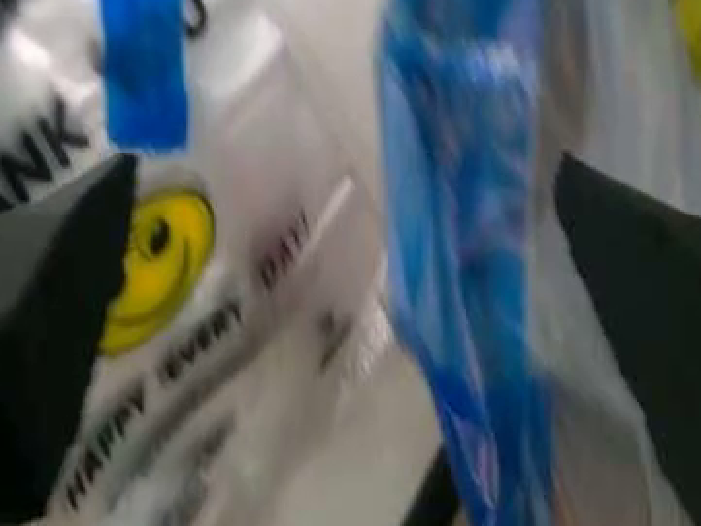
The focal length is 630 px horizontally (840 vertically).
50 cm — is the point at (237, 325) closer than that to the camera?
Yes
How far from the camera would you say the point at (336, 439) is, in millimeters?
The depth is 548 mm.
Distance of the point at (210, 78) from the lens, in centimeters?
Depth: 40.8 cm.
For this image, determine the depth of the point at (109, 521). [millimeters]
Its depth is about 399 mm.
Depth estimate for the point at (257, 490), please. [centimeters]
About 47.2 cm.
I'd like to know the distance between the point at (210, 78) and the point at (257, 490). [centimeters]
Straight line: 22.7 cm.
